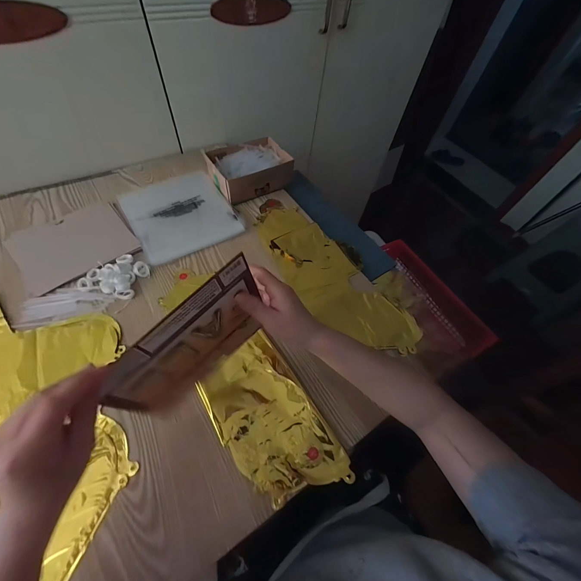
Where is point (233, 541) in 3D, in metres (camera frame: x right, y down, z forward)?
(-0.070, 0.314, 0.336)

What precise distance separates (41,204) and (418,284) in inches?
45.28

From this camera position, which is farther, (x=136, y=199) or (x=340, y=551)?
(x=136, y=199)

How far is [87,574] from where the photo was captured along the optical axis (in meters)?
0.311

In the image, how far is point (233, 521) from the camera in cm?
34.7

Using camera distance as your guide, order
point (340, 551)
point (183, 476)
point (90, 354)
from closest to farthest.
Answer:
point (340, 551) → point (183, 476) → point (90, 354)

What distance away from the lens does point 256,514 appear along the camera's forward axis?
35.0 cm

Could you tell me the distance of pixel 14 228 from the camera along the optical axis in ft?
1.809

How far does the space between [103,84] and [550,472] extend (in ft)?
5.336

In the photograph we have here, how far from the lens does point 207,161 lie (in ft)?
2.092

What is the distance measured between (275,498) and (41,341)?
1.450ft

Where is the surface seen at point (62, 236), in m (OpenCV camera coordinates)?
(-0.466, -0.112, 0.545)

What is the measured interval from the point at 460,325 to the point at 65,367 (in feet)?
3.794

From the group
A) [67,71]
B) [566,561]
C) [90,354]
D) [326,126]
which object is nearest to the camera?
[566,561]

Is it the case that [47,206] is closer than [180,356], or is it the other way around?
[180,356]

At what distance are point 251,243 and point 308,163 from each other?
64.0cm

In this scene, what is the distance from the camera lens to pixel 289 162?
2.149ft

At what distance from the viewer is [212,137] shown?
0.892m

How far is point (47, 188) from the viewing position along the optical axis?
62.3cm

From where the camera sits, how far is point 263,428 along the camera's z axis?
0.402 metres

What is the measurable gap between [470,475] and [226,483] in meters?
0.297

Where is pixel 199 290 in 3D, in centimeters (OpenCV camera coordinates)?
(-9.0, 0.0, 26.4)
